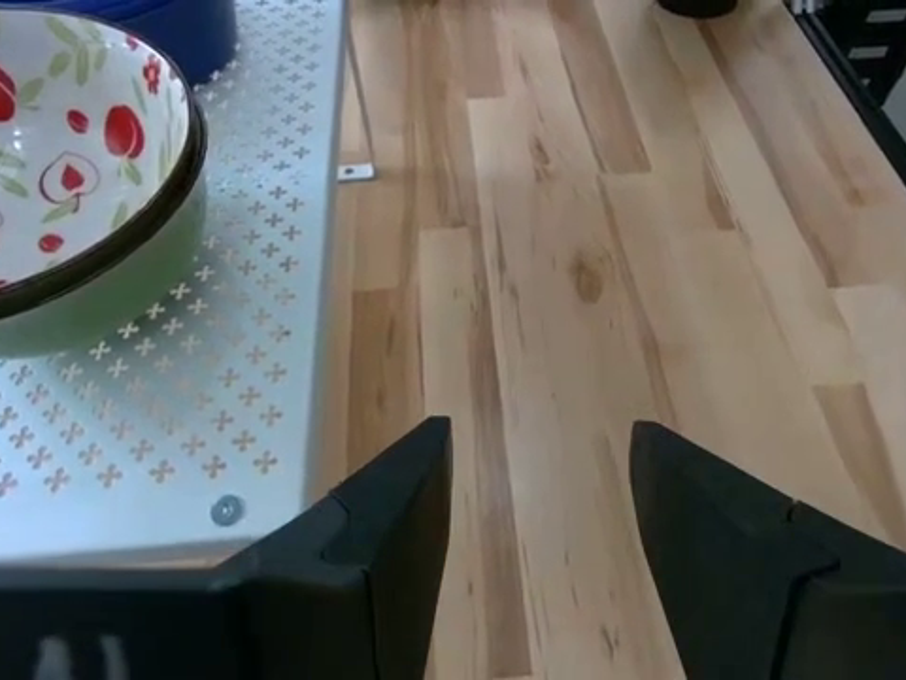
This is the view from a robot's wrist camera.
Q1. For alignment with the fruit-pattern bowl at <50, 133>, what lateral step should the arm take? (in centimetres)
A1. 17.4 centimetres left

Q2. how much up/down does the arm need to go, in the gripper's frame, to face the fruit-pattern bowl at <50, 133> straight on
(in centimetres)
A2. 5.3 centimetres up

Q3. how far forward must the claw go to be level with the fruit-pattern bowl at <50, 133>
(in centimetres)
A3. 13.6 centimetres

